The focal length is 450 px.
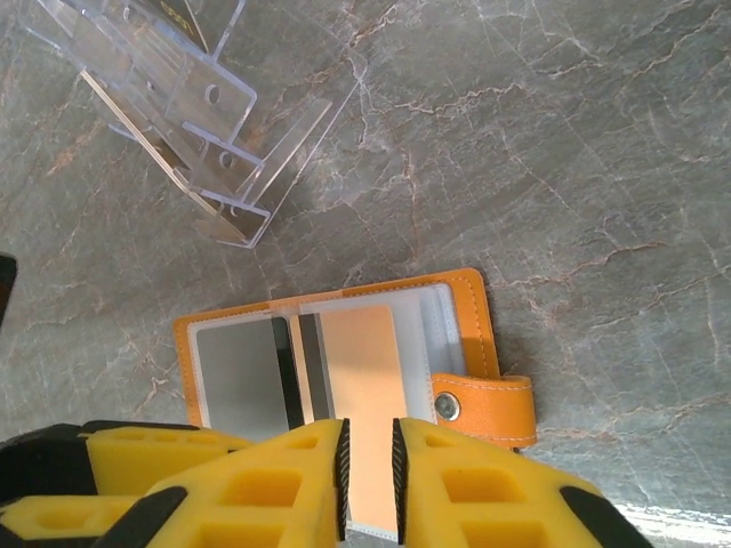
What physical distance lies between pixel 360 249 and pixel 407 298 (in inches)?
1.34

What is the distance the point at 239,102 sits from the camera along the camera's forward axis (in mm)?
217

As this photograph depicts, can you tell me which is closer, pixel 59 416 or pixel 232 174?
pixel 232 174

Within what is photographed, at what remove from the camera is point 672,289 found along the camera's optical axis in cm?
13.7

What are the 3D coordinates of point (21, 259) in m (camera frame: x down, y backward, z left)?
(-0.008, -0.327, 0.258)

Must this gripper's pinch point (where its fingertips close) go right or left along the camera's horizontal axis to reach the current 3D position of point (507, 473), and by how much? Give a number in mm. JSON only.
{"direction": "right", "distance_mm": 21}

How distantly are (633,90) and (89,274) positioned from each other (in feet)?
1.01

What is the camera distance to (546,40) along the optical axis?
0.493ft

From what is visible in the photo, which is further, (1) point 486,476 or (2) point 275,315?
(2) point 275,315

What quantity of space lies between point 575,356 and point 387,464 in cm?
8.1

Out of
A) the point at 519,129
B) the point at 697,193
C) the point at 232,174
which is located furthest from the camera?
the point at 232,174

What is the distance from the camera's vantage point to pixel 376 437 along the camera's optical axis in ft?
0.57

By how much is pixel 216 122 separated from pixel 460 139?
12.6cm

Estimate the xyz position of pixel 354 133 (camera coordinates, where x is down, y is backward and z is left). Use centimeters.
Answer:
(-5.8, -18.7, 0.7)

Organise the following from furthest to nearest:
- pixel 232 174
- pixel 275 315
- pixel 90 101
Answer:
pixel 90 101
pixel 232 174
pixel 275 315

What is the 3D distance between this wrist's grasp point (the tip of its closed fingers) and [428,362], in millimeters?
74

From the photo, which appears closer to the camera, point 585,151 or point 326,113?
point 585,151

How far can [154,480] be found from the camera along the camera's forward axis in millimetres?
145

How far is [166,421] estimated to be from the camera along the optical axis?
0.26 meters

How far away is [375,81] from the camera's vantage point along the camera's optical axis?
182 millimetres

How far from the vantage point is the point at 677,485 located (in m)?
0.14

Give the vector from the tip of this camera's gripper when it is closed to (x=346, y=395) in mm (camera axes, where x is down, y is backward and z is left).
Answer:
(16, -87, 10)

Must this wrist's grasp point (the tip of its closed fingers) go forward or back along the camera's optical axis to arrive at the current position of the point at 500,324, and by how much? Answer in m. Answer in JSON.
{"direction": "forward", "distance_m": 0.069}

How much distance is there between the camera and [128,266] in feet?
0.87

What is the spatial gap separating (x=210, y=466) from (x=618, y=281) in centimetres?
13.2

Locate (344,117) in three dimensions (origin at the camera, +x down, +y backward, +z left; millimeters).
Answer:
(-65, -190, 11)

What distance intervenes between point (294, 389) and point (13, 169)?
29.2 centimetres
